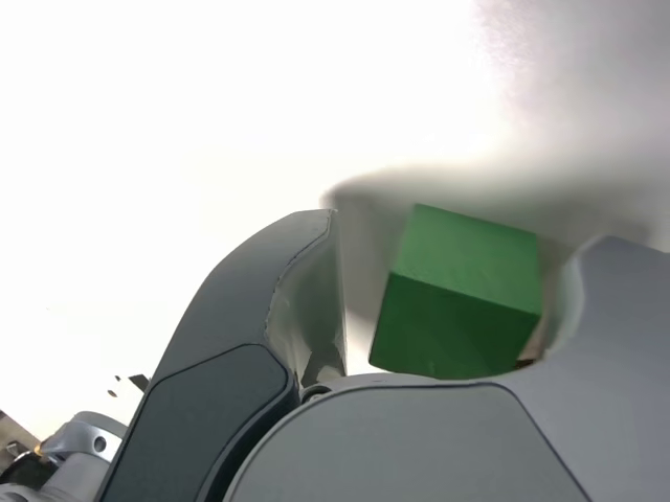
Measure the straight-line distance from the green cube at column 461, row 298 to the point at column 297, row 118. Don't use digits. eight centimetres
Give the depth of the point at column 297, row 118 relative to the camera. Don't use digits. fourteen centimetres
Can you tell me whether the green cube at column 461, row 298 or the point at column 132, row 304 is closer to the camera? the green cube at column 461, row 298
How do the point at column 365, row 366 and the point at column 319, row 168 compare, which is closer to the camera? the point at column 319, row 168
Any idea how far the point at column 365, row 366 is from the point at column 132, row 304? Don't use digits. fourteen centimetres
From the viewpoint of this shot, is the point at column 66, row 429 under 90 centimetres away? yes
